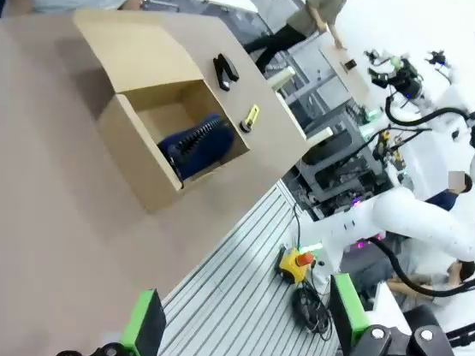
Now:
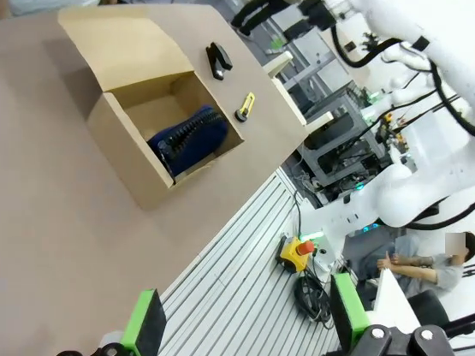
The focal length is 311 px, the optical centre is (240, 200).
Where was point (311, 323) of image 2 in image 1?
[309, 334]
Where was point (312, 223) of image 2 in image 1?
[311, 235]
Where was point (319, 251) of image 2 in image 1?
[318, 263]
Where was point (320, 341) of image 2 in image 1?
[317, 352]
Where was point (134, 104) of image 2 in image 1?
[145, 108]
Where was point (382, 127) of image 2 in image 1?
[379, 144]
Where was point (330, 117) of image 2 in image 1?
[330, 133]
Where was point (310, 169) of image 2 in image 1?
[307, 184]
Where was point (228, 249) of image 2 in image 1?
[228, 257]
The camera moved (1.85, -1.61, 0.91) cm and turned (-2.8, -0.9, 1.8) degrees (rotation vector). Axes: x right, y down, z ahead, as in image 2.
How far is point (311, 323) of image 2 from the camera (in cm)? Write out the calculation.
Match in image 1: (309, 334)
Lens distortion: too large to triangulate
Depth: about 89.7 cm
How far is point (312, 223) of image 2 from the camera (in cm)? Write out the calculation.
Match in image 1: (311, 235)
Lens distortion: small
Without the rotation = (311, 235) rotated by (2.8, 0.9, -1.8) degrees = (317, 217)
Shift in y = 217 - 223 = -6 px, too small to triangulate
Depth: about 98.6 cm
